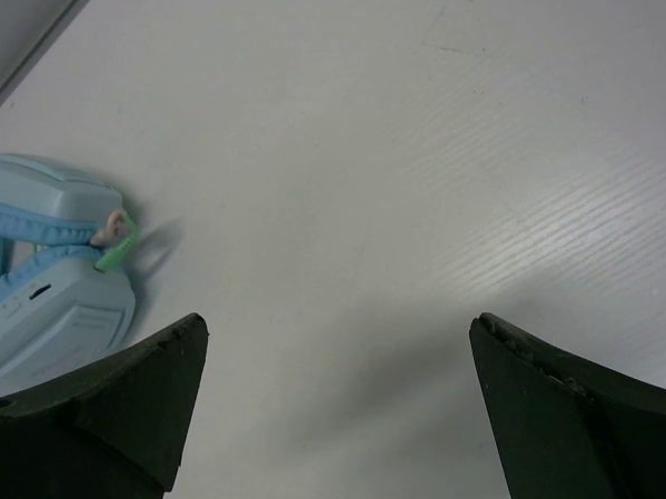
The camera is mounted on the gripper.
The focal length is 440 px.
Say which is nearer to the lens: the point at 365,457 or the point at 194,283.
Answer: the point at 365,457
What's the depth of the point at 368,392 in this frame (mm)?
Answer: approximately 257 mm
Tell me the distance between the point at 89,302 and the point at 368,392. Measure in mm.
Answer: approximately 188 mm
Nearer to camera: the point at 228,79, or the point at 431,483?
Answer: the point at 431,483
